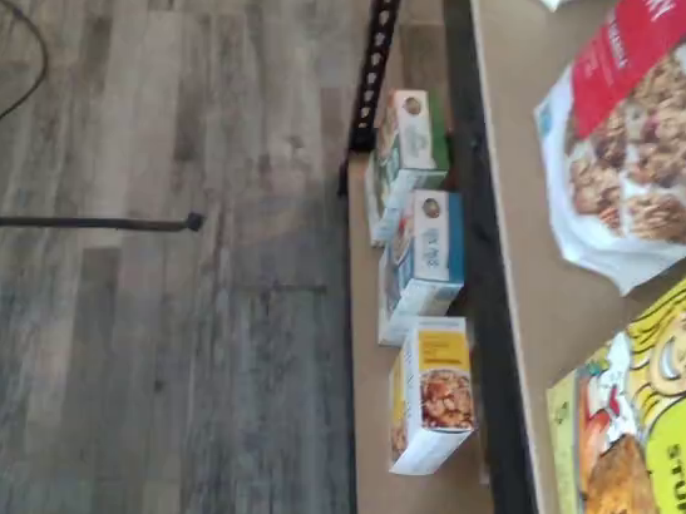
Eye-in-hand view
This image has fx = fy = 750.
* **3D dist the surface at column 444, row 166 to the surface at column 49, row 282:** 613 mm
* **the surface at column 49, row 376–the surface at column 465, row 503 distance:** 595 mm
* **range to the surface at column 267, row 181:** 1264 mm
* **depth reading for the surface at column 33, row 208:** 1196 mm
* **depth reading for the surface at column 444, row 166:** 948 mm
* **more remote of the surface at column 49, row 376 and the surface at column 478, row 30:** the surface at column 49, row 376
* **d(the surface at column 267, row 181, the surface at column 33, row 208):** 368 mm
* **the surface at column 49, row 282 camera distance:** 1135 mm
